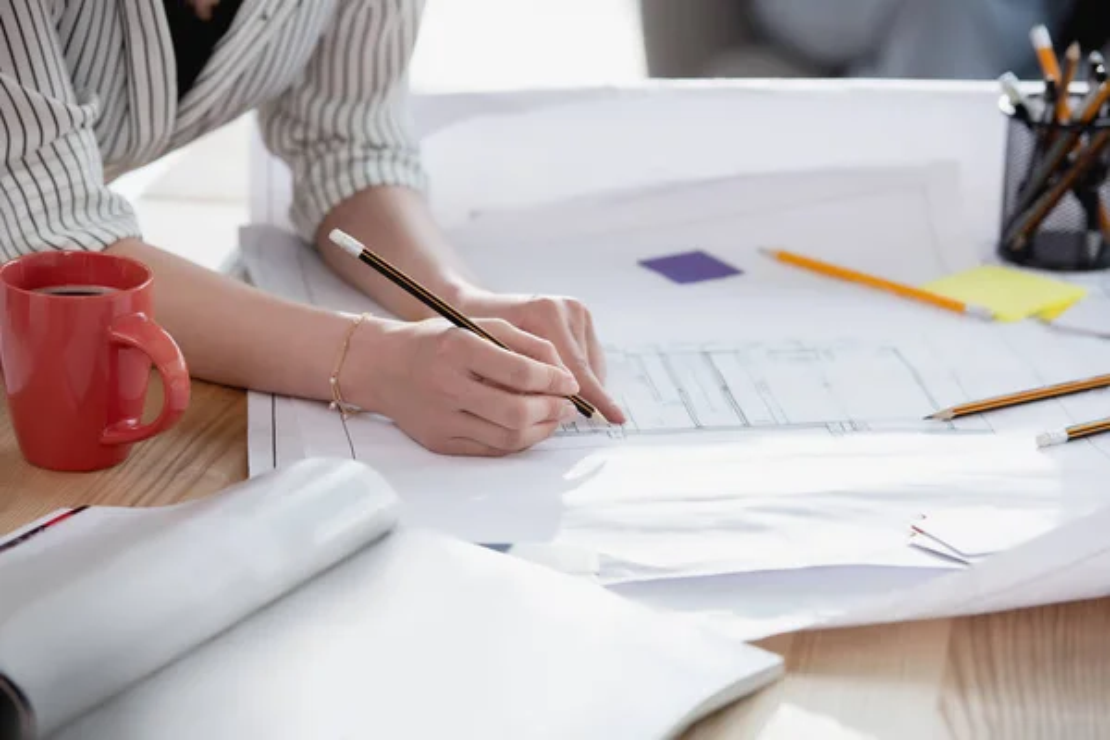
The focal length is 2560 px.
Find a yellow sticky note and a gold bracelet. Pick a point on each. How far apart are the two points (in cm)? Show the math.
Yellow sticky note: at (1009, 291), depth ≈ 164.7 cm
Gold bracelet: at (339, 367), depth ≈ 142.6 cm
Gap in the image plane ≈ 41.5 cm
Depth gap = 164.7 − 142.6 = 22.1 cm
Distance = √(gap in the image plane² + depth gap²) = √(41.5² + 22.1²) = 47.0 cm
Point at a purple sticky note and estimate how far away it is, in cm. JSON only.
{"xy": [690, 267], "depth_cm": 169.4}
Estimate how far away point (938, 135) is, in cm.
180.4
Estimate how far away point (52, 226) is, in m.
1.47
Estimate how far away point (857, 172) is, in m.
1.80
